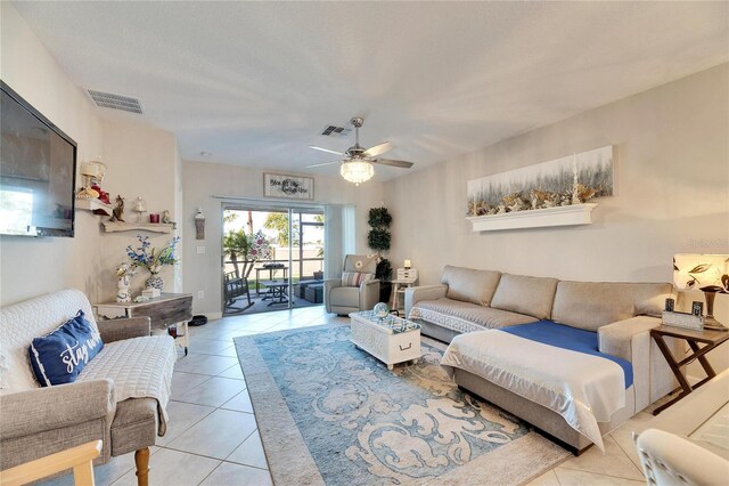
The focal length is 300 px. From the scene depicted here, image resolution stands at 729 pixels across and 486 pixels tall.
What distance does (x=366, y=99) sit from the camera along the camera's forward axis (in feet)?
9.20

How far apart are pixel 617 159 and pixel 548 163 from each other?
2.15ft

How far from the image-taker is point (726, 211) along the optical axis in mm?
2334

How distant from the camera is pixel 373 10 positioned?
174 centimetres

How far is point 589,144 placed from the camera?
10.4ft

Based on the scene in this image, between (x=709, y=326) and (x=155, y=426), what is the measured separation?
12.0 ft

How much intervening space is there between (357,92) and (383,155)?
2.04m

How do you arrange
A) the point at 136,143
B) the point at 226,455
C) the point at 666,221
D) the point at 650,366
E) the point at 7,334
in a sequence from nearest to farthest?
the point at 7,334
the point at 226,455
the point at 650,366
the point at 666,221
the point at 136,143

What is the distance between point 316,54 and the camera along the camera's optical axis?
84.1 inches

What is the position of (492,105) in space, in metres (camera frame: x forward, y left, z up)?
(2.97, -1.29, 1.38)

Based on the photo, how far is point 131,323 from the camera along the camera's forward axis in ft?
8.04

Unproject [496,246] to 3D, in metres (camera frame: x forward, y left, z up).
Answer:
(4.19, -1.86, -0.06)

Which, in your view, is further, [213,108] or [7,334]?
[213,108]

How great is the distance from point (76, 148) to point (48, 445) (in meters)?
2.20

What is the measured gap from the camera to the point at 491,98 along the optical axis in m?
2.83

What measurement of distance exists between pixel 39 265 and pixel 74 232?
1.59 ft

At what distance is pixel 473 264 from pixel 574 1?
333cm

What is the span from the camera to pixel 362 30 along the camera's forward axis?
1.91 metres

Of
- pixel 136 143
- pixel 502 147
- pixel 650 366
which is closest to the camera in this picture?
pixel 650 366

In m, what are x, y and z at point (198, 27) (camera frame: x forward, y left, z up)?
(1.87, 1.05, 1.35)

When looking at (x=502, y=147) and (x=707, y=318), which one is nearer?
(x=707, y=318)

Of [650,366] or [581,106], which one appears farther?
[581,106]

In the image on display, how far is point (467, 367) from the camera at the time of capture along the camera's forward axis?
7.73 ft
